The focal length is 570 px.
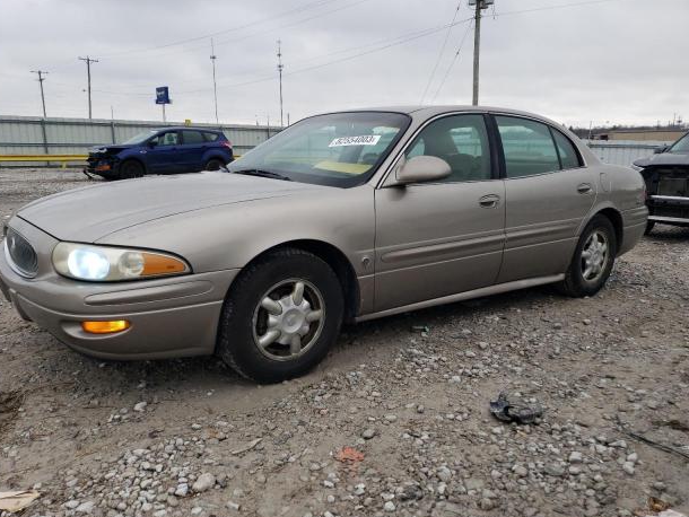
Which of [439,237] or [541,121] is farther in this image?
[541,121]

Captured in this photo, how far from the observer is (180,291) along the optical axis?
2.58 meters

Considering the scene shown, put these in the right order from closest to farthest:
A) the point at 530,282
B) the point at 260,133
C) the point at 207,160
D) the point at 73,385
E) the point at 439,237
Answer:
the point at 73,385
the point at 439,237
the point at 530,282
the point at 207,160
the point at 260,133

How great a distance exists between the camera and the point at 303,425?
2.62 meters

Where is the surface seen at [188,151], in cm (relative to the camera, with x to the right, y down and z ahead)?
(-433, -295, 1568)

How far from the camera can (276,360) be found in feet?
9.65

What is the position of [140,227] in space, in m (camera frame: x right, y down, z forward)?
(-0.94, -0.14, 2.61)

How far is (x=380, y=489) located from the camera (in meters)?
2.14

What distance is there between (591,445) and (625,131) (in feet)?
210

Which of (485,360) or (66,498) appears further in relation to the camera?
(485,360)

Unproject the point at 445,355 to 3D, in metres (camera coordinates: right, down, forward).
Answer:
(0.62, 0.59, 3.46)

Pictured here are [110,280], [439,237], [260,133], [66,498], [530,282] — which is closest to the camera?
[66,498]

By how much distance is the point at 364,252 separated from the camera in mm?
3184

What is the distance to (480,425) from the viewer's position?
8.59 feet

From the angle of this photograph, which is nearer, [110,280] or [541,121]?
[110,280]

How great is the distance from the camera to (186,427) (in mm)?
2601

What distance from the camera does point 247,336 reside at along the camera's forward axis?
2801 millimetres

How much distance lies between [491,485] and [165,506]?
1.22 meters

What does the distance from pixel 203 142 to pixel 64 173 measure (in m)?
6.58

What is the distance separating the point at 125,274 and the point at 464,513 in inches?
66.8

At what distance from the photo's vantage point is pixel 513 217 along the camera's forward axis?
3916mm

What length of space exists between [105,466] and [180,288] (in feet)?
2.61

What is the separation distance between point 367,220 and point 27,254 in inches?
69.1
